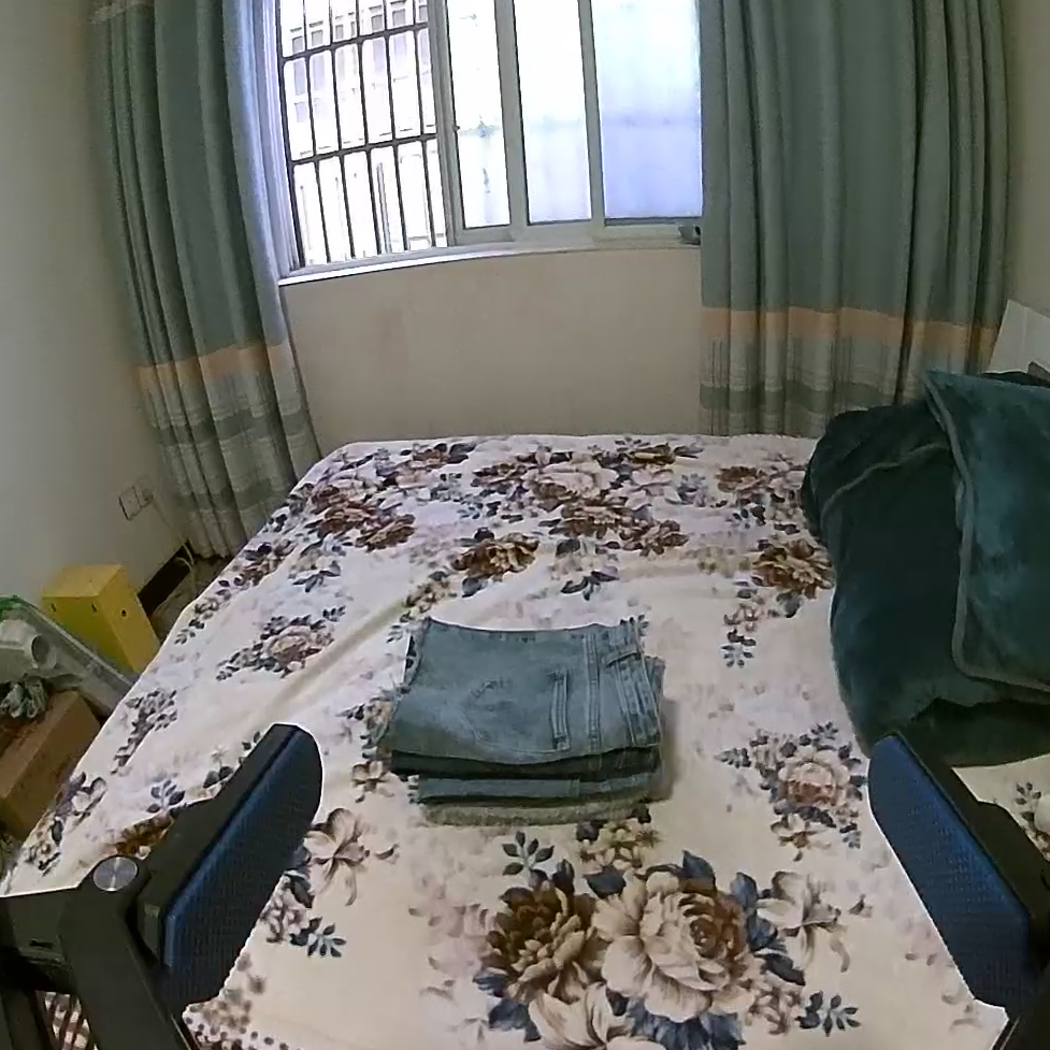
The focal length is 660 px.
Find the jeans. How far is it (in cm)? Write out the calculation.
Position in the image: (511, 715)
Endpoints: (394, 710), (658, 710)
Apparent size = 658 - 394 = 264 px
True size ≈ 31.2 cm
Depth = focal length * true size / apparent size = 660 * 31.2 / 264 = 78.0 cm
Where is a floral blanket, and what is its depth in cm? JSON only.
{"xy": [719, 977], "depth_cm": 60.6}
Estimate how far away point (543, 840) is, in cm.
78.2
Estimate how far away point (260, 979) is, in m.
0.580
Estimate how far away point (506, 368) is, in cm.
197.2
